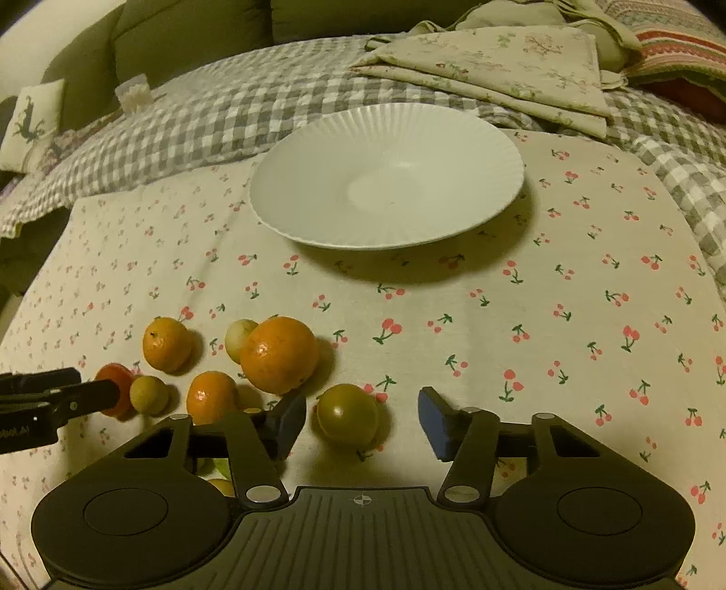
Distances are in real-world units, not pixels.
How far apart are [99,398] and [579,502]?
21.9cm

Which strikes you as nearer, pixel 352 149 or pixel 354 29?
pixel 352 149

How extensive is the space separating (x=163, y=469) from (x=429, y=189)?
25.6cm

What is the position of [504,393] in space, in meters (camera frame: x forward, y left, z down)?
(0.162, -0.073, 0.041)

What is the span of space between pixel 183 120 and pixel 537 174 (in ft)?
1.392

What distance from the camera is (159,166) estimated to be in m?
0.357

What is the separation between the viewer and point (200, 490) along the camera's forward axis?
5.4 centimetres

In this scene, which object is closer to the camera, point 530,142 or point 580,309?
point 580,309

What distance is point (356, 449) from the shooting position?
157 mm

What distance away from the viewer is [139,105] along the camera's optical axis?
45.8cm

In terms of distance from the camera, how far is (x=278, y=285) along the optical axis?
228mm

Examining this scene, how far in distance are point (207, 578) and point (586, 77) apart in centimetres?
49.1

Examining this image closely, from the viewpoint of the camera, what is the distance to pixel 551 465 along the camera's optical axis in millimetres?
61

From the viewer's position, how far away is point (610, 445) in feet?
0.427

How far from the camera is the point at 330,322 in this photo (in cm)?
20.5

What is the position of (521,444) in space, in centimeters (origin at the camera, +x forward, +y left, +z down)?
(8.1, -4.3, 3.6)

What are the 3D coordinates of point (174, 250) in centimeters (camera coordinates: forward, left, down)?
(27.3, 17.5, -5.8)

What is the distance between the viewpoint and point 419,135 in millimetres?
278

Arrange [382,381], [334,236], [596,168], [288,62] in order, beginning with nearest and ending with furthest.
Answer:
[382,381], [334,236], [596,168], [288,62]

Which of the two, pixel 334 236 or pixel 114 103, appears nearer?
pixel 334 236

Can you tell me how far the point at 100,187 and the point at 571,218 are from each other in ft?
1.995

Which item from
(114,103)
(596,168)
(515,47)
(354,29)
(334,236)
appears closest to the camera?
(334,236)

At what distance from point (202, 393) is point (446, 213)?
0.188 m
